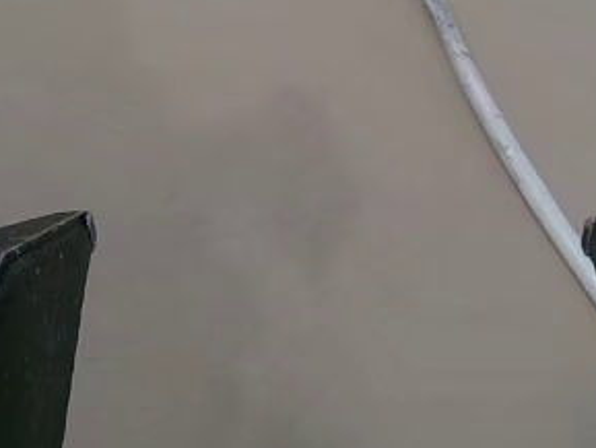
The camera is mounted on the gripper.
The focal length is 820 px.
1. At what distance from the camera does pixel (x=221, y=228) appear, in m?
0.208m
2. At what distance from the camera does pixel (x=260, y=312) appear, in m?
0.199m
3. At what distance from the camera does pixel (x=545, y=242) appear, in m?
0.226m
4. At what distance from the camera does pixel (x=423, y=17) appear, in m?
0.259m
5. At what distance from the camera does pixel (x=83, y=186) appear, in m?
0.205m
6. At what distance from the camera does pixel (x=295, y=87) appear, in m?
0.233m
